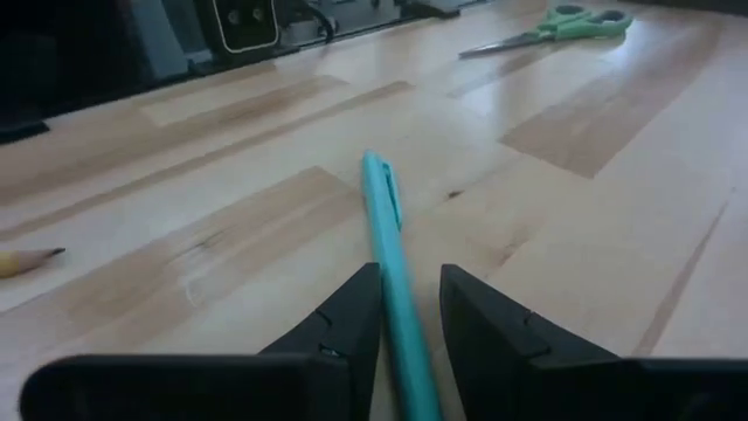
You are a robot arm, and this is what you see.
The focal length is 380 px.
1. gripper to the yellow pencil located at x=19, y=262 move?? left right up down fwd back
A: right 11.4 cm / up 0.4 cm / forward 0.1 cm B: left 11.4 cm / up 0.4 cm / forward 0.1 cm
B
